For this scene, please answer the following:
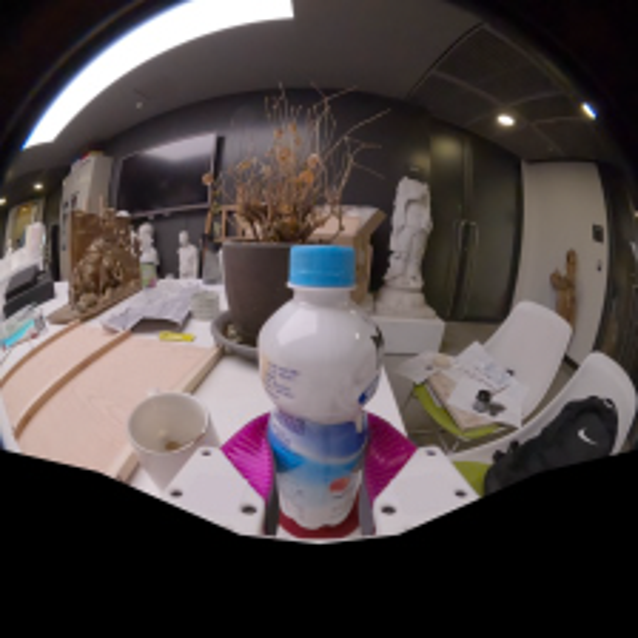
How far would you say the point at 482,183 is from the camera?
243.4 centimetres

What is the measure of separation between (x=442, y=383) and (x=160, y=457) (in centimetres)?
93.3

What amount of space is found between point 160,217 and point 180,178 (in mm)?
531

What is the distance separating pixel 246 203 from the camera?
1.365ft

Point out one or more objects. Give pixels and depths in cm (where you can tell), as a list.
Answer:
- clear plastic water bottle [320,385]
- green book [431,411]: 74.0 cm
- light wooden table [81,394]
- white paper cup [169,434]: 20.6 cm

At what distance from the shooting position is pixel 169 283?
3.084ft

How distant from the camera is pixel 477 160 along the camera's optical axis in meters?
2.312

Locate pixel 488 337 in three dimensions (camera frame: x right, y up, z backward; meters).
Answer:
(2.157, -0.256, -2.660)

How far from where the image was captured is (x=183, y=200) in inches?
86.34

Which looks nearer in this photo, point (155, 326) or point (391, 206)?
point (155, 326)

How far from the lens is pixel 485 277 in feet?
9.538

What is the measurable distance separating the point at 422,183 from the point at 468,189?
128.8cm

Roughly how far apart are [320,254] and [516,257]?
4145 millimetres

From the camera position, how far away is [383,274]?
2692mm

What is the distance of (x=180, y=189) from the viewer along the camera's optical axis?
7.029ft

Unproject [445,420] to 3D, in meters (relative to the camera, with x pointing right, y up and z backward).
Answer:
(0.405, -0.332, -0.683)

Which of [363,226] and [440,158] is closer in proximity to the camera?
[363,226]
